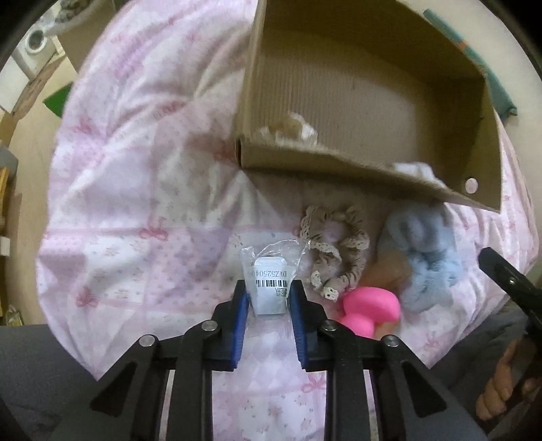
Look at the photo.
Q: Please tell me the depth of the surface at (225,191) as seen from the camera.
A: 16.0 centimeters
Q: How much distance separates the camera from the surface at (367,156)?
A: 18.7 centimeters
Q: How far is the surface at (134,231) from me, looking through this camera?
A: 14.4 centimeters
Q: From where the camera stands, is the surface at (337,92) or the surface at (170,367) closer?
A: The surface at (170,367)
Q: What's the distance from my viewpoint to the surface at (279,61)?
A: 16.1 centimeters
